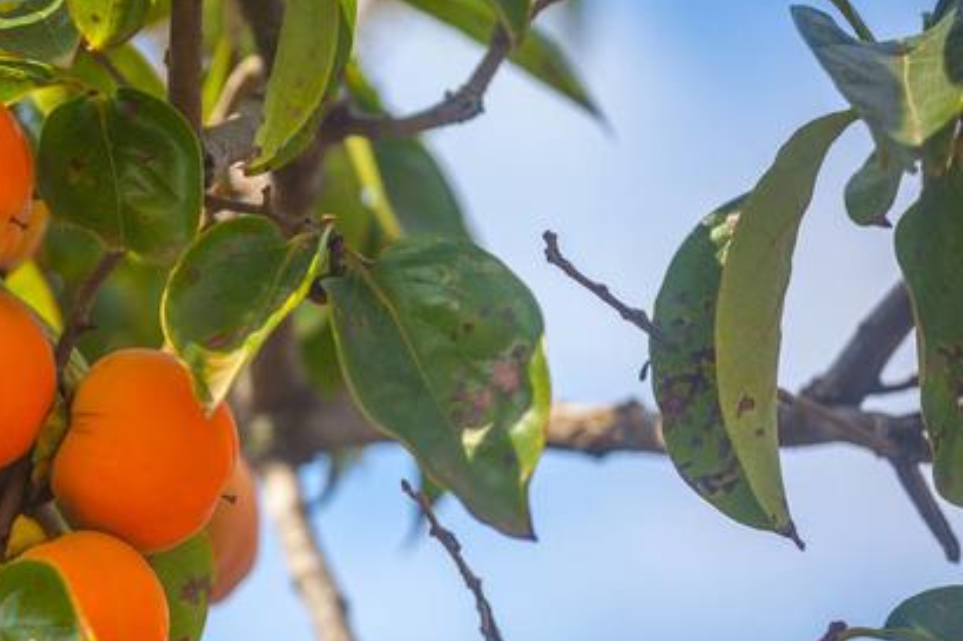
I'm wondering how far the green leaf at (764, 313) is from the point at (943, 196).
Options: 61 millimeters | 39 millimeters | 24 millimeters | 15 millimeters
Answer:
61 millimeters
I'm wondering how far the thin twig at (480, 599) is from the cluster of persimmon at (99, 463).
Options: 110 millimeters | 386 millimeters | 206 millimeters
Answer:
206 millimeters
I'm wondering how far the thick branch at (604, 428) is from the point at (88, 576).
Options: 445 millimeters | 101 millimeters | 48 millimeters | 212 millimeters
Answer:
445 millimeters
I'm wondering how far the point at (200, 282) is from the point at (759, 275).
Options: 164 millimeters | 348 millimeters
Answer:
164 millimeters
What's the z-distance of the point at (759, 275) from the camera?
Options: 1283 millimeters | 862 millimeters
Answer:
862 millimeters
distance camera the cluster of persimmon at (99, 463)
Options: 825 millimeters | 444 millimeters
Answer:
825 millimeters
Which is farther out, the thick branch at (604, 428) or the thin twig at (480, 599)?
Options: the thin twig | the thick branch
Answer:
the thick branch
